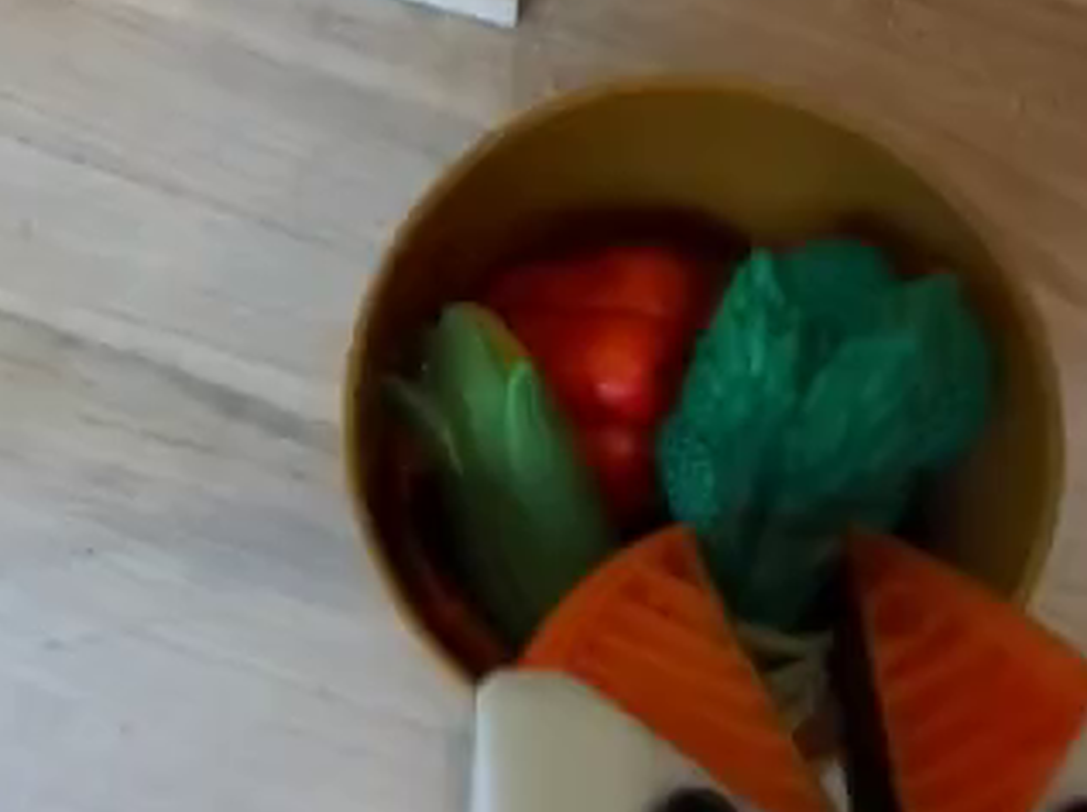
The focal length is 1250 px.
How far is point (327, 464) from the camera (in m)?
0.34
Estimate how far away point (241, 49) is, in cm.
35.0
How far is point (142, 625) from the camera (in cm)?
32.9
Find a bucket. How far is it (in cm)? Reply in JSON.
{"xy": [378, 354], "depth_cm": 24.8}
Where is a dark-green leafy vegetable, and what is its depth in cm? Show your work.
Position in the image: (841, 406)
Endpoints: (714, 316), (905, 503)
Size in the image = sqrt((905 - 714)^2 + (503 - 316)^2) = 267 px
Real size ≈ 5.3 cm
Distance = focal length * real size / size in the image = 1250 * 5.3 / 267 = 24.8 cm
